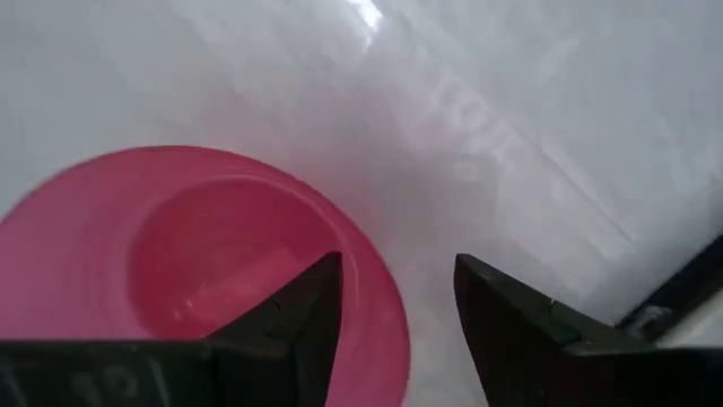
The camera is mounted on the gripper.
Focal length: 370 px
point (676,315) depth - 0.130 m.
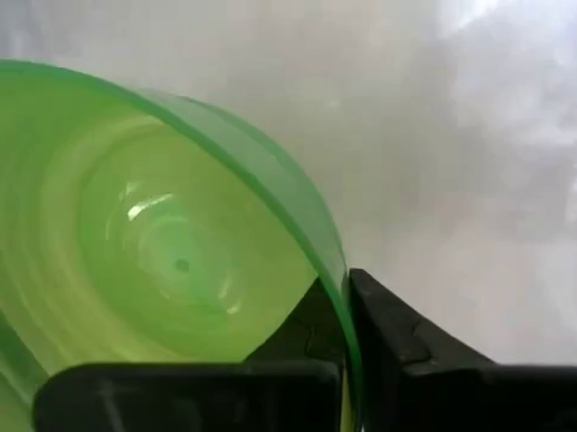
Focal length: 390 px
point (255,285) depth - 0.136 m.
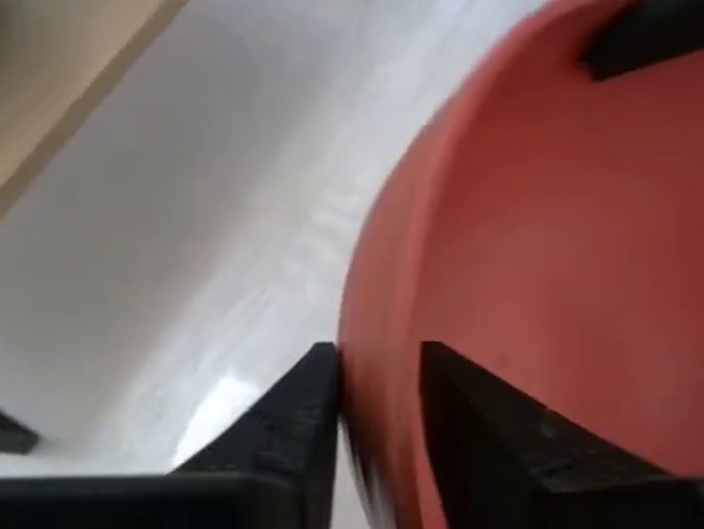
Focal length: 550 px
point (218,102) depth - 0.397 m.
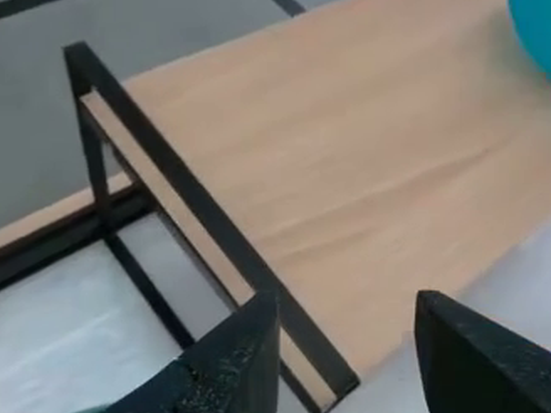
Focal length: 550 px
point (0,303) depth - 0.382 m.
